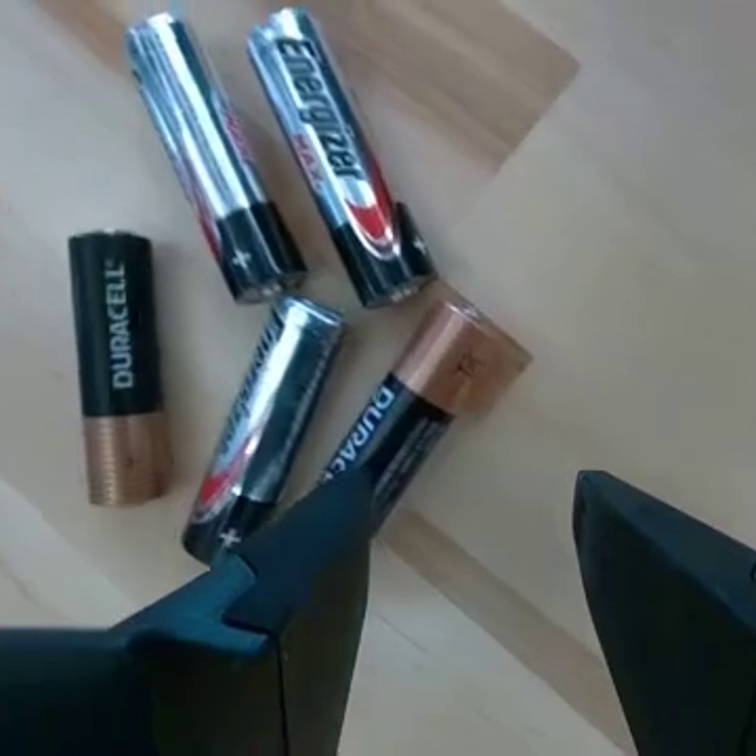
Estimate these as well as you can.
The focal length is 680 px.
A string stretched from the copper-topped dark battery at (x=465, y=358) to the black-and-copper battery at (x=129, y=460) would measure 6.4 cm.
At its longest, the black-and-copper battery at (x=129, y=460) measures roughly 5.0 cm.
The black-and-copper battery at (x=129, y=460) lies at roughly 12.4 cm from the camera.
